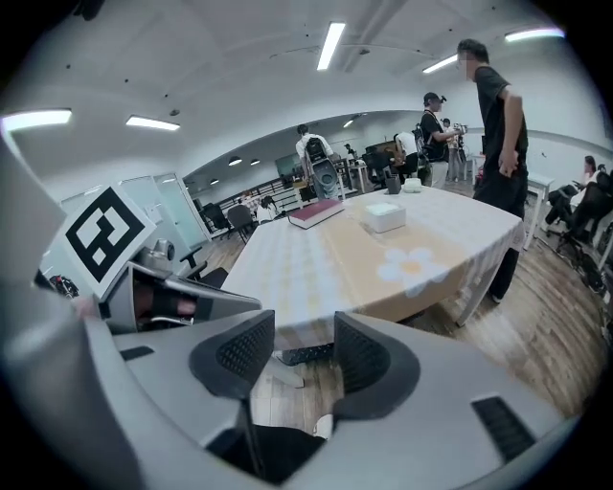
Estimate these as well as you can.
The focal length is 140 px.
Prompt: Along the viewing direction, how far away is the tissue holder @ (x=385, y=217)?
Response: 0.448 m.

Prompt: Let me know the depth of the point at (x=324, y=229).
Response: 0.635 m.

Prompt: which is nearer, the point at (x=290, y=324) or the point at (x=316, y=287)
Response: The point at (x=290, y=324).

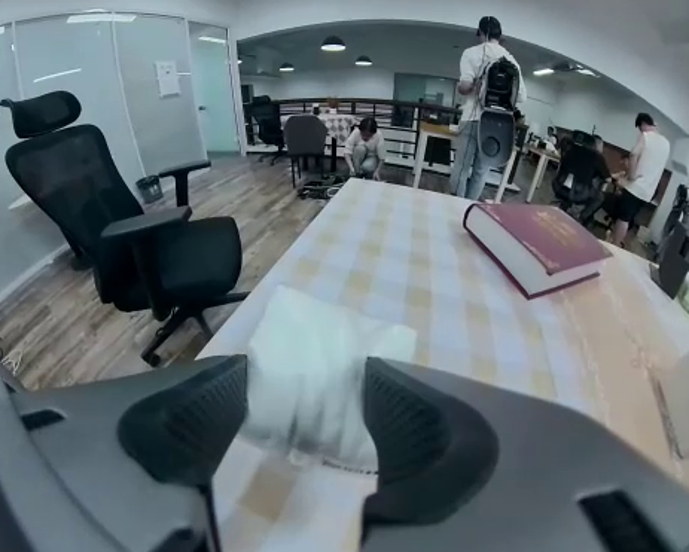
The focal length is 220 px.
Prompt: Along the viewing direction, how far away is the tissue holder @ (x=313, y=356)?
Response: 0.098 m.

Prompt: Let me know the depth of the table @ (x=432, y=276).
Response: 0.288 m.

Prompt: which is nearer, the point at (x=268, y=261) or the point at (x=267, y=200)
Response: The point at (x=268, y=261).

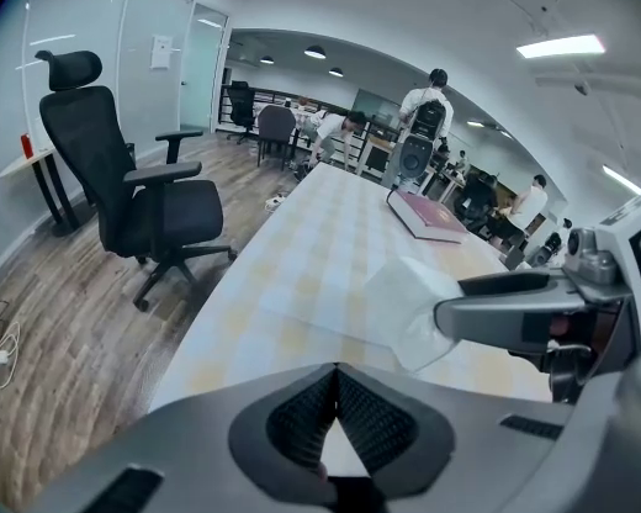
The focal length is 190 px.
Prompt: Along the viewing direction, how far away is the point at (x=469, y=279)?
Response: 0.152 m.

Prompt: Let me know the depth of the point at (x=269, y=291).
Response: 0.226 m.

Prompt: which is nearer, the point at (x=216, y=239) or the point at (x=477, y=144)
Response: The point at (x=216, y=239).

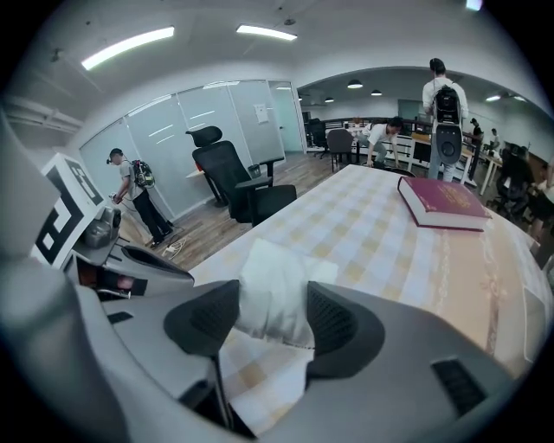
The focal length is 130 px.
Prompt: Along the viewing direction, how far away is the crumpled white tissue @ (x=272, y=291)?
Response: 0.090 m.

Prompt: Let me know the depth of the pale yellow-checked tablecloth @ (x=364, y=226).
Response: 0.262 m.

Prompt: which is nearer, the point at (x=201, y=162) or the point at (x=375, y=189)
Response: The point at (x=375, y=189).

